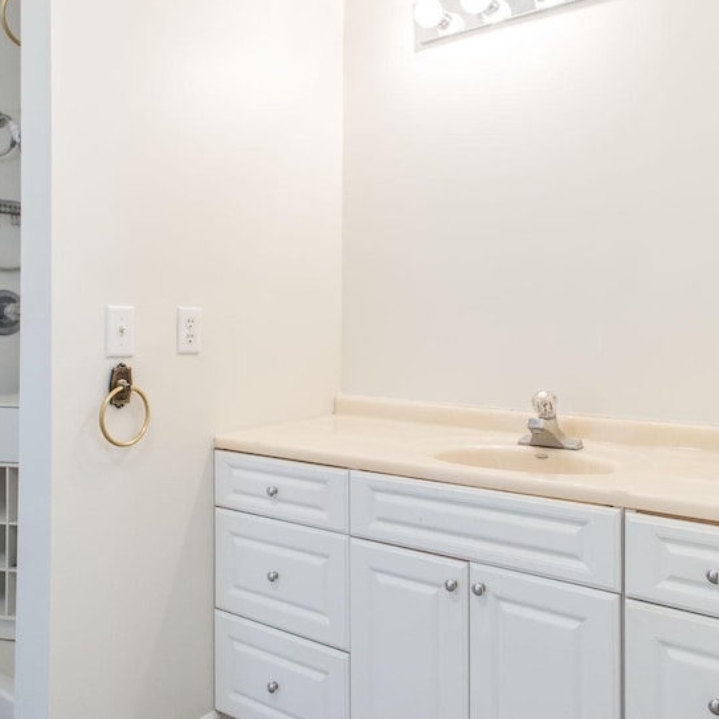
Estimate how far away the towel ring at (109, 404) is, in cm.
149.3
